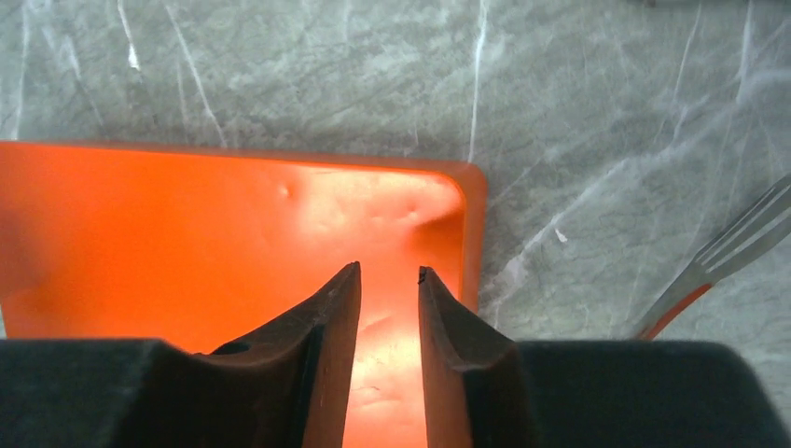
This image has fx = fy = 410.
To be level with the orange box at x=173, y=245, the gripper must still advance 4.7 centimetres.
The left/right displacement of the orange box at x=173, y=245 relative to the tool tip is 11.7 centimetres to the left.
